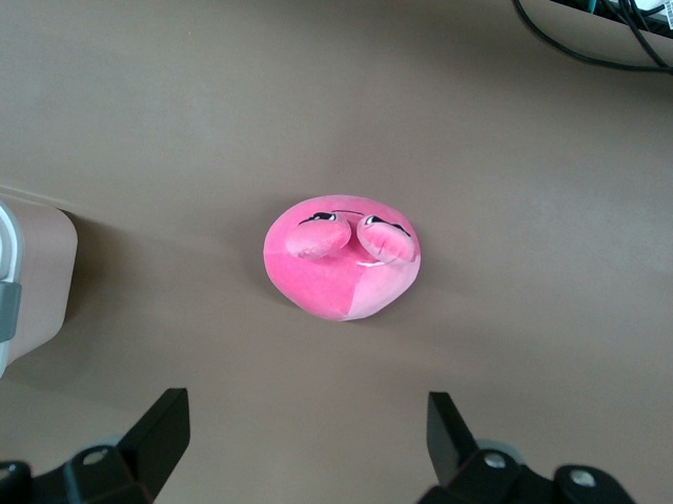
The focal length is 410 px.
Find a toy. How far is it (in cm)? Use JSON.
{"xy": [342, 254], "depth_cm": 40.8}
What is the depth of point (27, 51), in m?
0.53
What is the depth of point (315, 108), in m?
0.54
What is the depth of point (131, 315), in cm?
57.1
